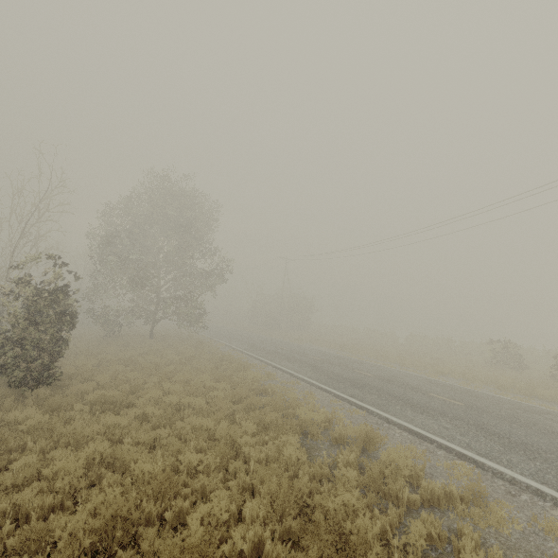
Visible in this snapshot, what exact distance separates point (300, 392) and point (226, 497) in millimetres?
8018

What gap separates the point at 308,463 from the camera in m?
7.14

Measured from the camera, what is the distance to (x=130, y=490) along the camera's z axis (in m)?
5.66

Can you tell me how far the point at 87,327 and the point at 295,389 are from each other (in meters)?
31.5

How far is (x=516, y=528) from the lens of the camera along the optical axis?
5.21 meters

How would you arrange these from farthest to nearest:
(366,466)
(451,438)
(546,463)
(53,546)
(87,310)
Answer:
(87,310) > (451,438) > (546,463) > (366,466) > (53,546)

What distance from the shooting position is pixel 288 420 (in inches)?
343

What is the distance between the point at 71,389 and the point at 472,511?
39.4 ft

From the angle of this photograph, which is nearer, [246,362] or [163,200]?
[246,362]

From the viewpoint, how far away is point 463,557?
4.18 meters

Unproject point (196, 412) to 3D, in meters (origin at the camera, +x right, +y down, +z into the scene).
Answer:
(-2.63, 4.26, 9.82)

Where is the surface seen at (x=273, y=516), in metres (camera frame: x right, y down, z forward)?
(-0.08, 3.95, 5.13)

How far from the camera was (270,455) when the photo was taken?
24.0 feet

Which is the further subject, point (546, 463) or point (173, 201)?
point (173, 201)

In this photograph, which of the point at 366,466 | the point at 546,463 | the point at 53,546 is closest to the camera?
the point at 53,546

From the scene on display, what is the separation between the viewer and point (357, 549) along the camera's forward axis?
166 inches

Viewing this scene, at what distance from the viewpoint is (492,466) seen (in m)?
7.12

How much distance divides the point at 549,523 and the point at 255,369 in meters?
13.8

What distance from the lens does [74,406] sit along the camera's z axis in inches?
369

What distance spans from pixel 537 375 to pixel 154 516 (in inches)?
924

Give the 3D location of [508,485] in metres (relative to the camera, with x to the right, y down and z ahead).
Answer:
(4.97, 4.47, 6.55)

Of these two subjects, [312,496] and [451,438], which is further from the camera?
[451,438]
